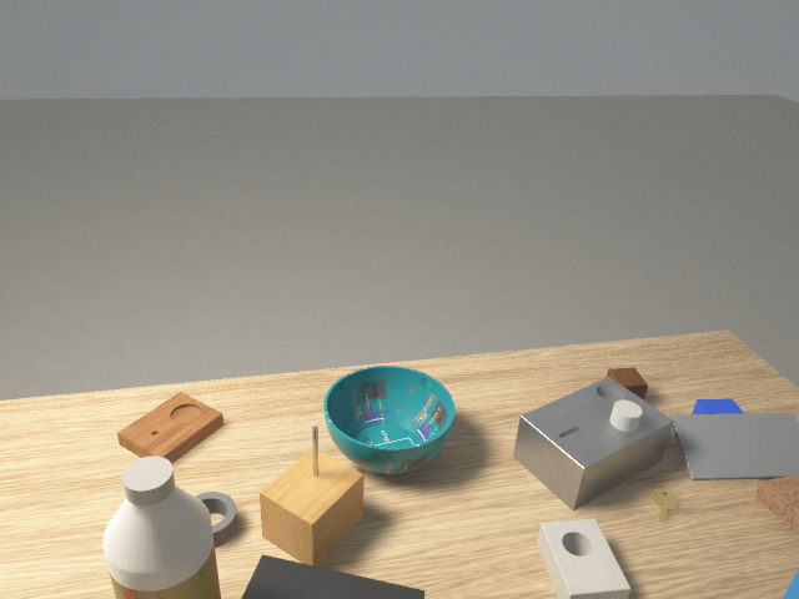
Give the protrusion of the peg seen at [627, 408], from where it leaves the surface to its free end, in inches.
0.7
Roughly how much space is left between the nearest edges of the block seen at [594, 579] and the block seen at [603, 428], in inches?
1.2
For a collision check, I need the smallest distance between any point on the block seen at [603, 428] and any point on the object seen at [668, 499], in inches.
0.9
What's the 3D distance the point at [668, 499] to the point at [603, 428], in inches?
3.6
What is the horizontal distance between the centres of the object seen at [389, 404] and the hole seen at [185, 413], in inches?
8.3
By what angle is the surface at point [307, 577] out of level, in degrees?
0
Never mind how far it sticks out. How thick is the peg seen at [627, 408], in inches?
1.1
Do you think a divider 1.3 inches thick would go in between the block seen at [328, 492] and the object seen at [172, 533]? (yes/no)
Yes.
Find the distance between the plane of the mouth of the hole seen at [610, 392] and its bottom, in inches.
0.4
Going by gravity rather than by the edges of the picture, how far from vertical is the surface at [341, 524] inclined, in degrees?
0
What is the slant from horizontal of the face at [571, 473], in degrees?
90
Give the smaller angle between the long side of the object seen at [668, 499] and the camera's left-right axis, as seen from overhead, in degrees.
65
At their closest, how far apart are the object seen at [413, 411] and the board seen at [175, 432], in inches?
4.5
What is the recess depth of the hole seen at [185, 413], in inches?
0.2
